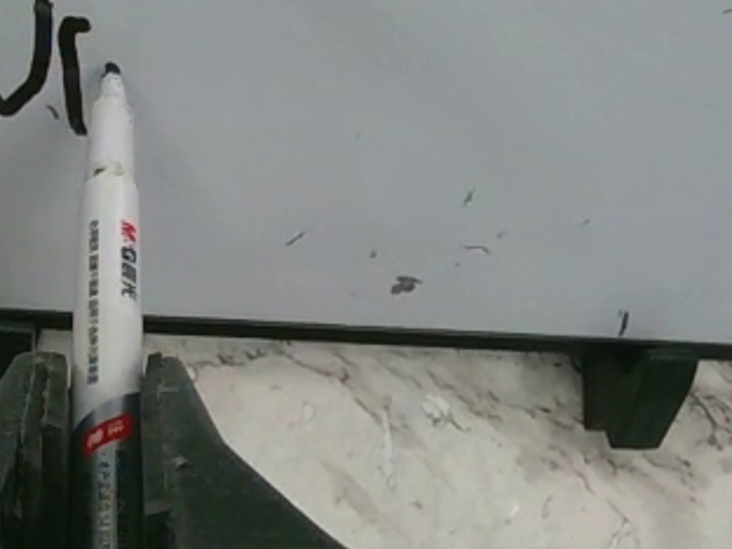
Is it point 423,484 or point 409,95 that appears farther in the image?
point 423,484

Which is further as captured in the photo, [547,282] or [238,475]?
[547,282]

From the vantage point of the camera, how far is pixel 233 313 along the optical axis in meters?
0.241

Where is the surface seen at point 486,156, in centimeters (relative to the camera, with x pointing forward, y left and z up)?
(22.3, -2.4, 2.5)

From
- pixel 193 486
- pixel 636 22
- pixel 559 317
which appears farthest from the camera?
pixel 559 317

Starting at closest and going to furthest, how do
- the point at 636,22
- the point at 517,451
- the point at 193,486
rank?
the point at 193,486 < the point at 636,22 < the point at 517,451

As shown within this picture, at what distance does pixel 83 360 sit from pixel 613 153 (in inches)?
5.48

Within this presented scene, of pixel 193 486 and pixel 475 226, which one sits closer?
pixel 193 486

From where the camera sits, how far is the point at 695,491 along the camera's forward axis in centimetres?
29.8

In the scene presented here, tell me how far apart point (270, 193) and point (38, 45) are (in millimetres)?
60

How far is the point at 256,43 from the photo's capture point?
0.193m

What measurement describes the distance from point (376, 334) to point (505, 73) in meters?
0.076

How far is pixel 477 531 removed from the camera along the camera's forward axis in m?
0.276

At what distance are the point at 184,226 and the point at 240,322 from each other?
33 mm

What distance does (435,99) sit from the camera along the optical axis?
211 mm

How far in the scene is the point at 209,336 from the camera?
24.8cm

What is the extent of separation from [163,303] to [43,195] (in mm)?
42

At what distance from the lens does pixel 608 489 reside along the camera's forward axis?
0.290 metres

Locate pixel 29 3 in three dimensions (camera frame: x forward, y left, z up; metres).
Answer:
(0.176, 0.061, 0.049)

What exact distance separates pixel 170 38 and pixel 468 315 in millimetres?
105

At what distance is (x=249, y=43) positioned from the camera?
19.2 cm

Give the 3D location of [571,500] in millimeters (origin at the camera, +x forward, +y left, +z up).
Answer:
(286, -52, -59)

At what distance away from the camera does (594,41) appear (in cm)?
20.8
